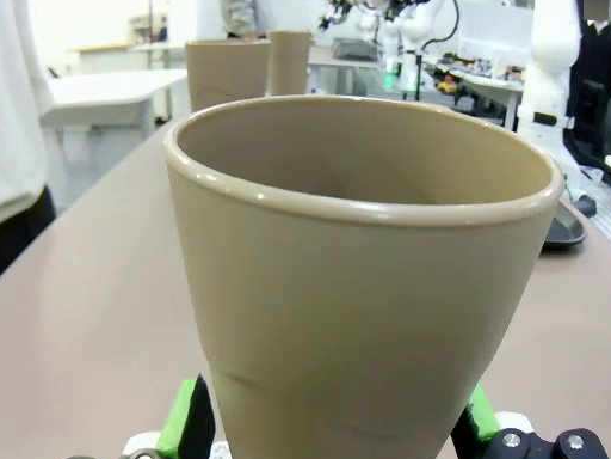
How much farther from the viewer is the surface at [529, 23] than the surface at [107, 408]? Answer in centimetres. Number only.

173.6

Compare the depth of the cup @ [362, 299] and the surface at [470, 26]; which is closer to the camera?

cup @ [362, 299]

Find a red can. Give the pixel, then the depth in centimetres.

Not in frame

